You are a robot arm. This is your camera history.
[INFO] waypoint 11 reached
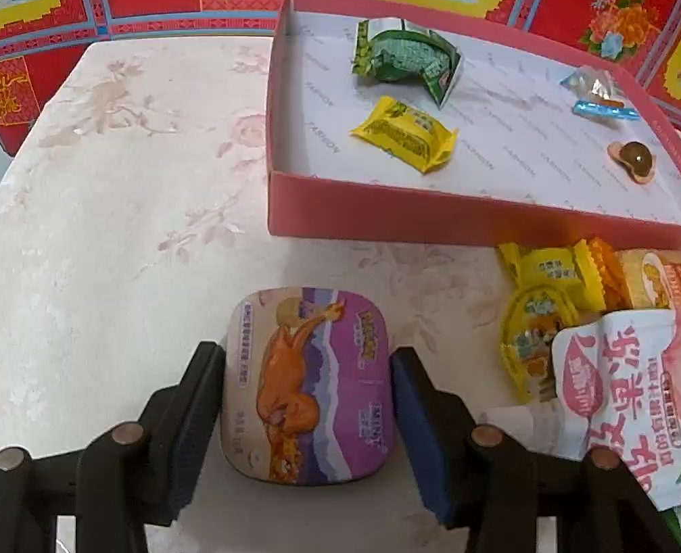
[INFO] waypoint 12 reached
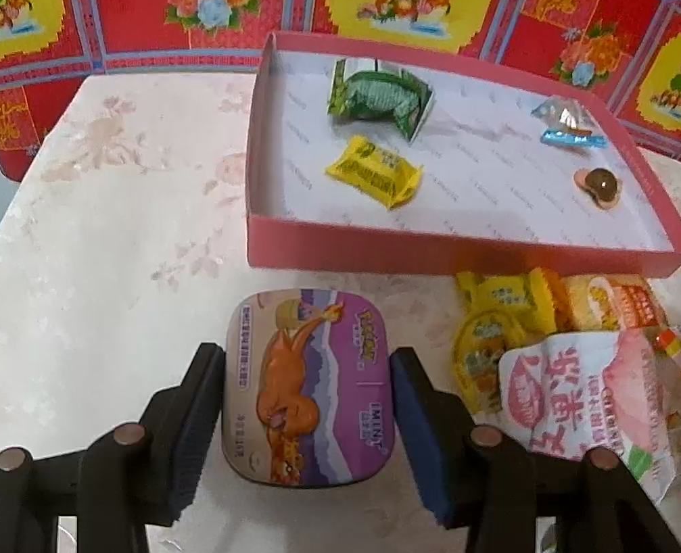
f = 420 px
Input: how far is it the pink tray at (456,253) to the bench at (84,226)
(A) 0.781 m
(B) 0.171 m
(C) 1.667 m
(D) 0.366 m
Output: B
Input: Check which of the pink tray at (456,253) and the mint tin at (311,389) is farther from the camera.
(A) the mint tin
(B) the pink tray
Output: B
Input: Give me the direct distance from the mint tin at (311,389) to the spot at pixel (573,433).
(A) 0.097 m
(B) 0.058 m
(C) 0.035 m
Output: A
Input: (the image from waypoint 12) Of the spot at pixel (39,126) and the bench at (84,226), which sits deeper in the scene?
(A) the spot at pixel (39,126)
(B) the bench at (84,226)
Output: A
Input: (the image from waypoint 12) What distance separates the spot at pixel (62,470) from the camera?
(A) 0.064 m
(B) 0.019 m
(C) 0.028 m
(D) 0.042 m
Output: A
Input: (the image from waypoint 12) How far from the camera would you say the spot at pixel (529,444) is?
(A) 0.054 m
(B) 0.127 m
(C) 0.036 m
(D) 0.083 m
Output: B
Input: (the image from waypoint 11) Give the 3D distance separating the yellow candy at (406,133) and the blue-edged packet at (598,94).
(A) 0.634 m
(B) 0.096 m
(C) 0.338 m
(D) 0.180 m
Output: D
